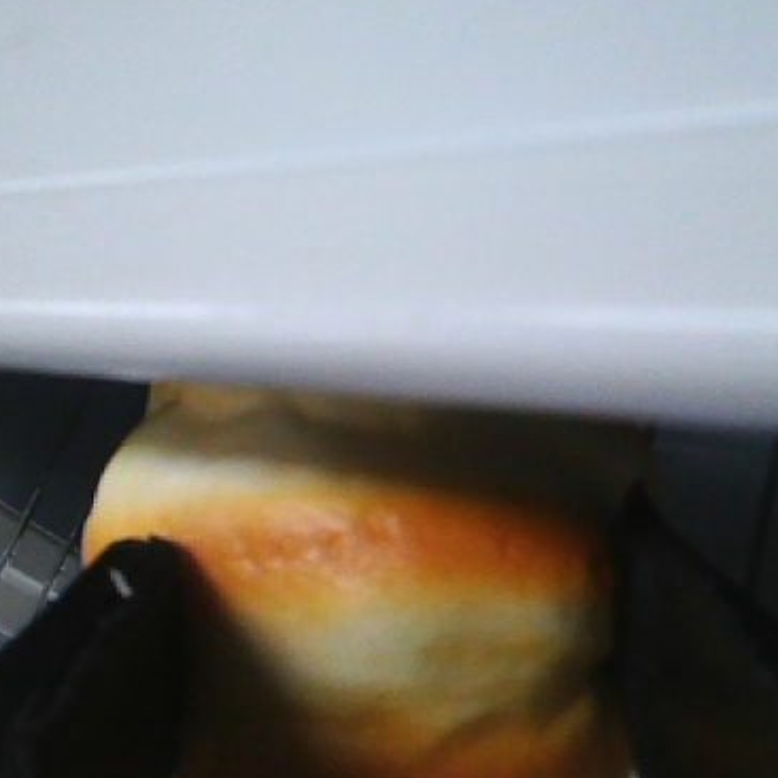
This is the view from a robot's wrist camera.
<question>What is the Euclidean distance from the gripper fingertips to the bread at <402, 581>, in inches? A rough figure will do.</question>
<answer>Close to 1 in.</answer>
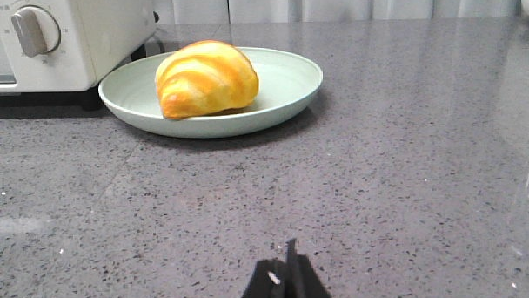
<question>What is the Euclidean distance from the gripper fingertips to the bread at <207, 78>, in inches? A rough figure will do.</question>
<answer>Close to 9 in.</answer>
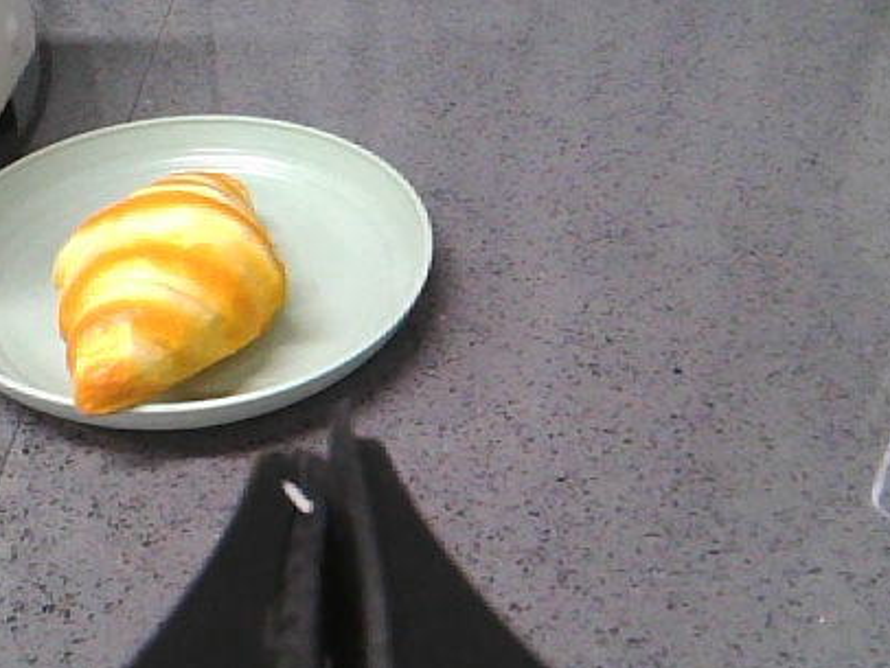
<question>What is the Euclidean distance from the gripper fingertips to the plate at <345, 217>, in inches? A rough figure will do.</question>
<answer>Close to 14 in.</answer>
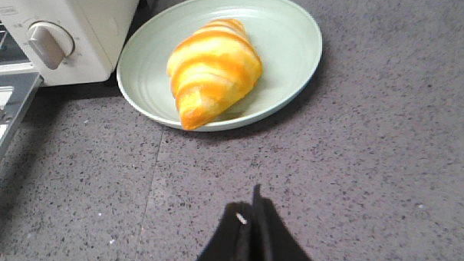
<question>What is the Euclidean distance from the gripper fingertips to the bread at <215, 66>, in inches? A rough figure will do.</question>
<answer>Close to 8 in.</answer>
